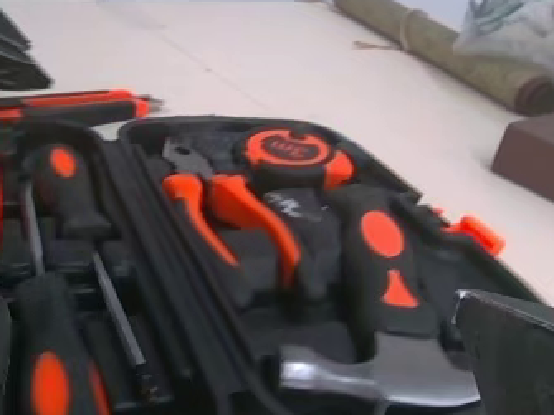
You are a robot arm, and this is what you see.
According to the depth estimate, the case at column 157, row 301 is 9.4 inches from the camera.
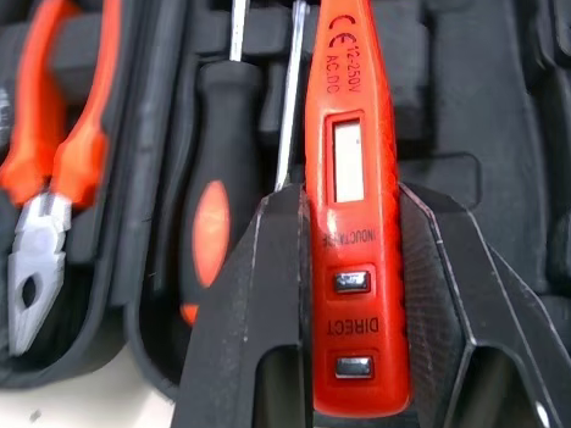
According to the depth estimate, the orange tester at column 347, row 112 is 3.7 inches from the camera.
